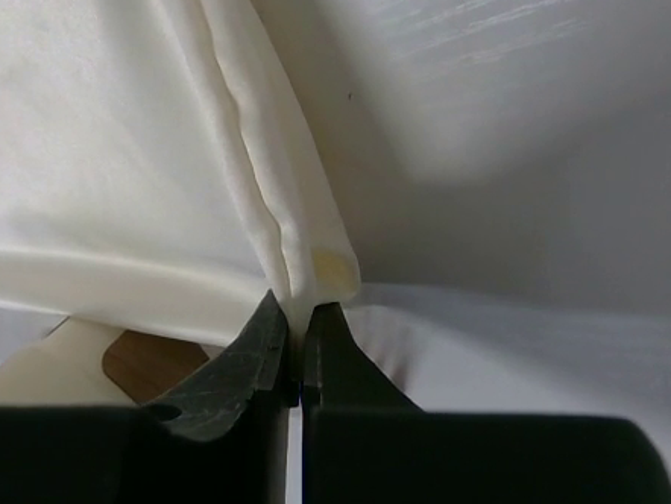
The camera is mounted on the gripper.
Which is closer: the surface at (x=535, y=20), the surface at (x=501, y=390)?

surface at (x=535, y=20)

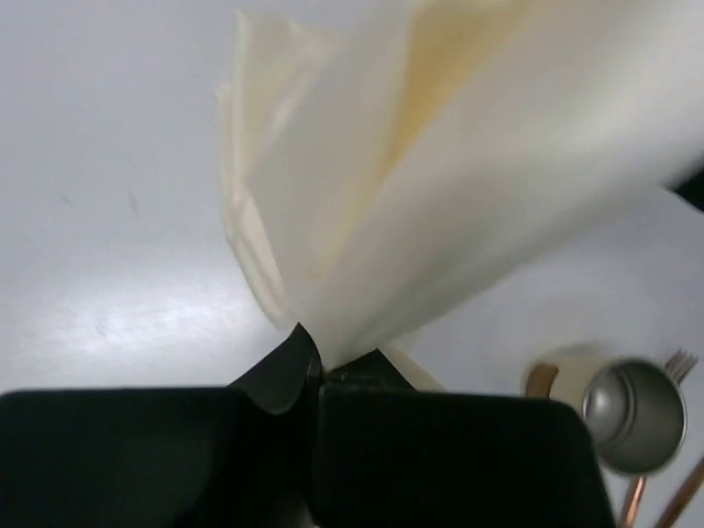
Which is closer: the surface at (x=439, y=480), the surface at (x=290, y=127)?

surface at (x=439, y=480)

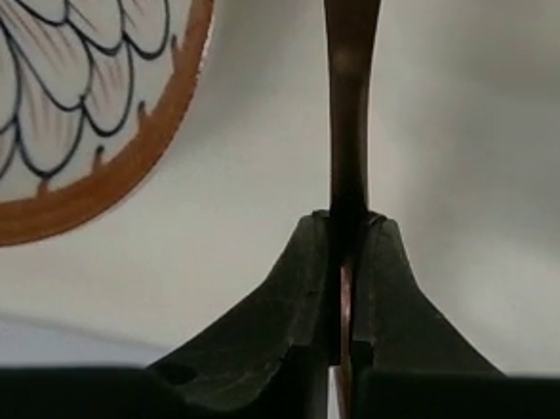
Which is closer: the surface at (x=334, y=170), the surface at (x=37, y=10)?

surface at (x=334, y=170)

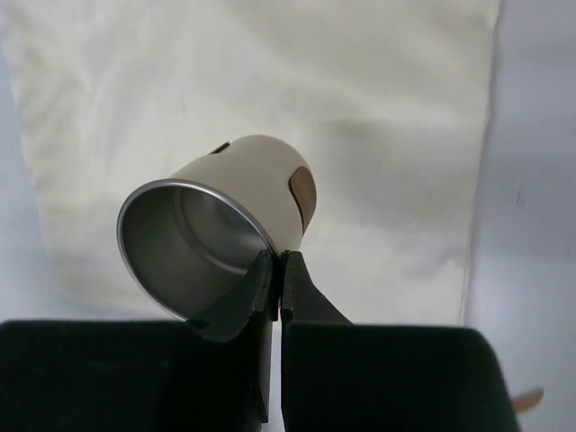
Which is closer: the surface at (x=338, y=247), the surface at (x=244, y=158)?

surface at (x=244, y=158)

